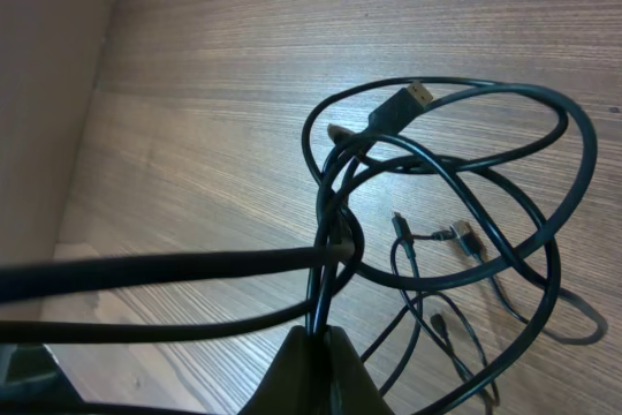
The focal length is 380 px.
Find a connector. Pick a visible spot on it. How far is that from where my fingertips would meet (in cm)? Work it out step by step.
Where the fingertips would meet: pixel (318, 344), depth ≈ 9.5 cm
Connector: pixel (464, 234), depth ≈ 29.3 cm
Ahead = object depth - fingertip depth = 29.3 - 9.5 = 19.8 cm
Right of the fingertips ≈ 11.5 cm
Down from the fingertips ≈ -1.3 cm
Distance = √(ahead² + right² + down²) = √(19.8² + 11.5² + (-1.3)²) = 22.9 cm
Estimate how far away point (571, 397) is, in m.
0.252
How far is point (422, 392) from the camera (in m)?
0.309
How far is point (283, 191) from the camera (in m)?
0.415
